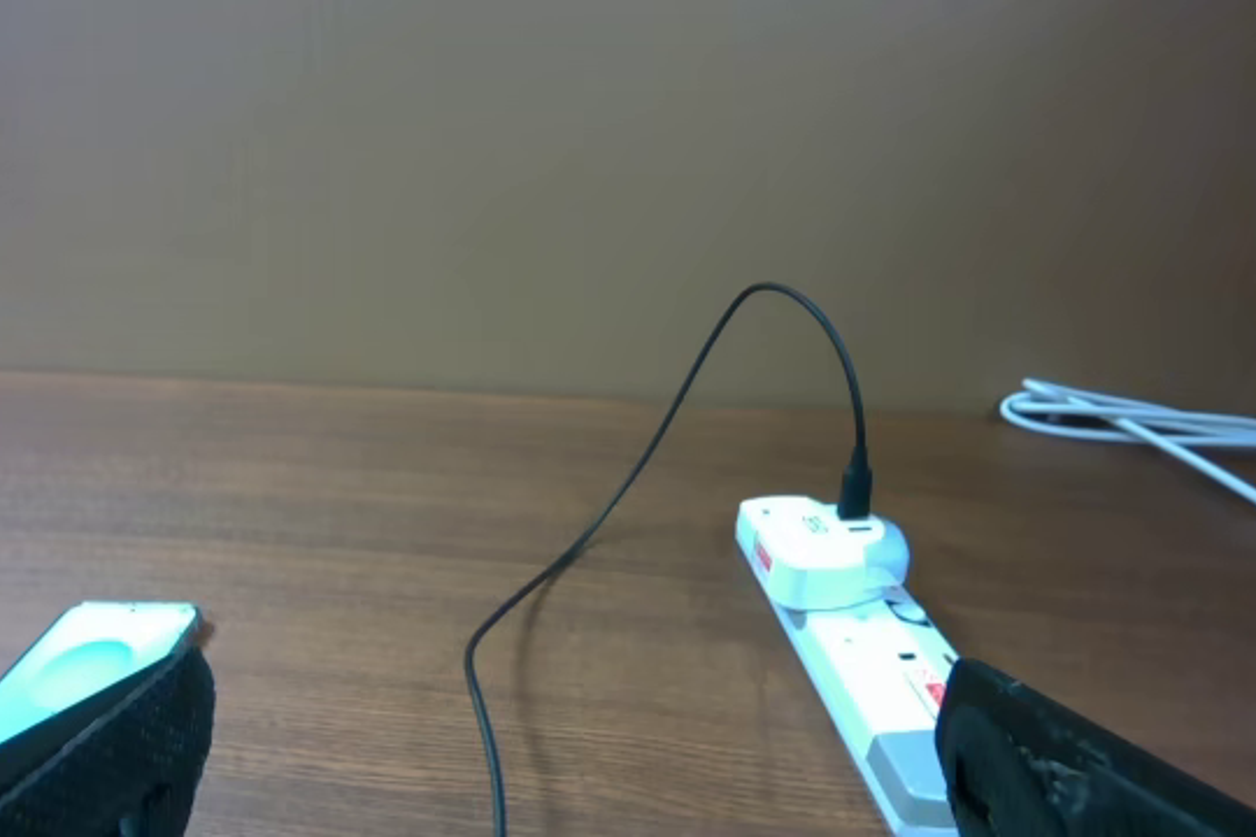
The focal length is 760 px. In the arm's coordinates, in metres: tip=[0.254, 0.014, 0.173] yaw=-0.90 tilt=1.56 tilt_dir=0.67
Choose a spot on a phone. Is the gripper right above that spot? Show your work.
Phone: pixel (110, 638)
Spot straight below the gripper: below the picture
Offset right in the picture: about -0.218 m
Offset up in the picture: about 0.202 m
Picture right, in the arm's axes = (cos(yaw), sin(yaw)) = (cos(-0.90), sin(-0.90)) = (0.622, -0.783)
Picture up, in the arm's axes = (-sin(yaw), cos(yaw)) = (0.783, 0.622)
Move = offset right * picture right + offset up * picture up = -0.218 * (0.622, -0.783) + 0.202 * (0.783, 0.622) = (0.023, 0.296) m
Goal = tip + move = (0.254, 0.014) + (0.023, 0.296) = (0.277, 0.310) m
Length of the move = sqrt(0.023^2 + 0.296^2) = 0.297 m
Lined up (within 0.02 m)? 0.297 >= 0.02, so no
